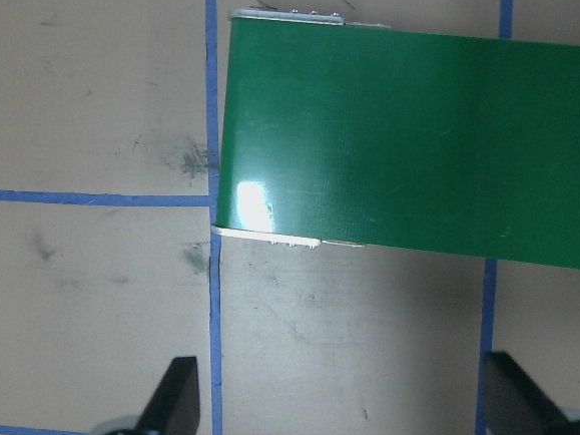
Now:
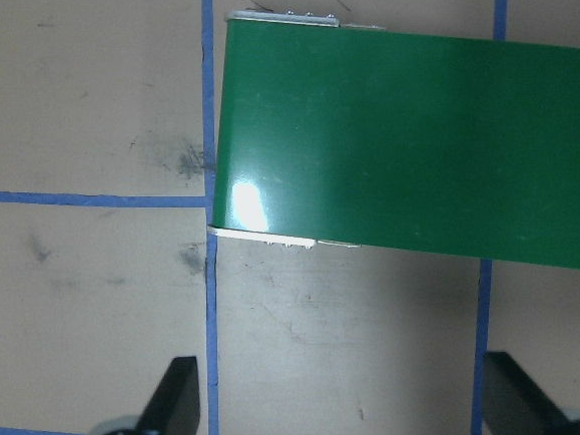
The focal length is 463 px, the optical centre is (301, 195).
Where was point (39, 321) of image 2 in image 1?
[43, 320]
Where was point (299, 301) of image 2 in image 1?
[302, 300]
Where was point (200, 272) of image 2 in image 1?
[204, 271]
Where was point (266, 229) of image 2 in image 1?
[270, 228]
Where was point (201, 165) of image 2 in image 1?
[205, 164]
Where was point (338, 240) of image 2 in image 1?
[342, 239]
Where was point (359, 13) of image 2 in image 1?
[363, 11]
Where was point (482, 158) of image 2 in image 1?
[487, 158]
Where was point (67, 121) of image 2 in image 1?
[71, 120]
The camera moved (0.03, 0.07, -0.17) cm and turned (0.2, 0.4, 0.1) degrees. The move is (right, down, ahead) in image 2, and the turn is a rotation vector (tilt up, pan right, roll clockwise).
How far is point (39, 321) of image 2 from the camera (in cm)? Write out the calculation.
Same point in image 1: (43, 320)
Lens distortion: small
Corrected for the turn = (43, 320) rotated by (-0.2, -0.4, -0.1) degrees = (39, 323)
Disparity in y = 323 - 321 = 2 px, too small to triangulate
Depth by eye ~ 44.4 cm
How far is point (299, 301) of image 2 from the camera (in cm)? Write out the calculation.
Same point in image 1: (302, 300)
Lens distortion: small
Corrected for the turn = (302, 300) rotated by (-0.2, -0.4, -0.1) degrees = (299, 302)
Disparity in y = 302 - 301 = 1 px, too small to triangulate
Depth by eye ~ 41.9 cm
